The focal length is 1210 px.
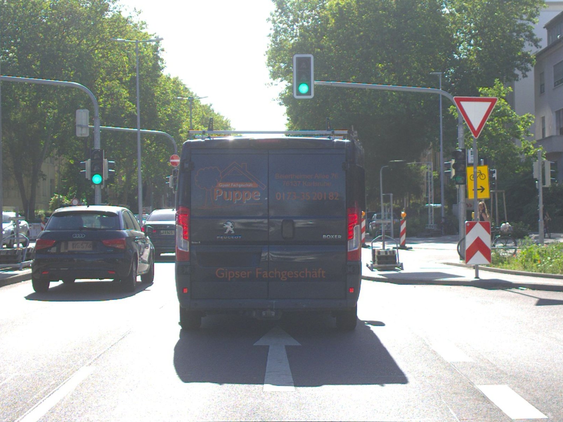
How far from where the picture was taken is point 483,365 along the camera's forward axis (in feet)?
36.8

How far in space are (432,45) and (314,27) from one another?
8344mm

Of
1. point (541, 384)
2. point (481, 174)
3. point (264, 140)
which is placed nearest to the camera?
point (541, 384)

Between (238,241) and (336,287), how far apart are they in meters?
1.14

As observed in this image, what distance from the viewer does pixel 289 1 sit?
3093 inches

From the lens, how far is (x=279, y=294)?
1264 centimetres

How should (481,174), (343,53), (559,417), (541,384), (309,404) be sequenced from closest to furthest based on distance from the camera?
(559,417)
(309,404)
(541,384)
(481,174)
(343,53)

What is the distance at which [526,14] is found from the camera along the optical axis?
79.6 meters

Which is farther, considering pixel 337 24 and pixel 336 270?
pixel 337 24

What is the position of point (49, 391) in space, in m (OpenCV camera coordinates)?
(-1.84, 1.43, 9.63)

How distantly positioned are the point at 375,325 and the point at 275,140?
2555 millimetres

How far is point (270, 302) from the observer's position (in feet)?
41.6

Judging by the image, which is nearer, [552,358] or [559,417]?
[559,417]

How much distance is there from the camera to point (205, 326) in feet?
43.8

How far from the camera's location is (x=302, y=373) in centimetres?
1053

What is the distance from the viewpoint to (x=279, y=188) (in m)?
12.7

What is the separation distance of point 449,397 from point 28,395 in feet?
10.7

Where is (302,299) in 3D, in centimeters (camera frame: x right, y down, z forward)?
(23, 92, 1269)

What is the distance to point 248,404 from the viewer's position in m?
8.95

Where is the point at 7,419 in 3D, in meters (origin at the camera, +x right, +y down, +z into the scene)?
(-1.89, 1.43, 8.34)

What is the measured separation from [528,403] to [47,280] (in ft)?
37.8

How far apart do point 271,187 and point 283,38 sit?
68.1 m

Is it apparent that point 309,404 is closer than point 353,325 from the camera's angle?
Yes
